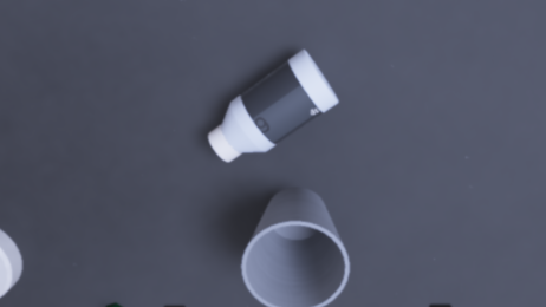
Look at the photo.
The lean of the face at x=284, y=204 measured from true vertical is 8 degrees.
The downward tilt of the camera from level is 71 degrees.
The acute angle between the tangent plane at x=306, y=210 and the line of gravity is 8 degrees.
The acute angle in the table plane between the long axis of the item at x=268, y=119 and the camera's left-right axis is 36 degrees.
